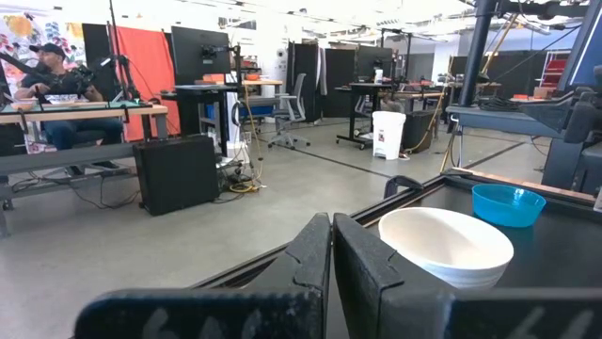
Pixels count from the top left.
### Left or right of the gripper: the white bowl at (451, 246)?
right

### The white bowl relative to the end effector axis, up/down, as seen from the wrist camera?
down by 176 millimetres

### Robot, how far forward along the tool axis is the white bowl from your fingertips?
253 millimetres

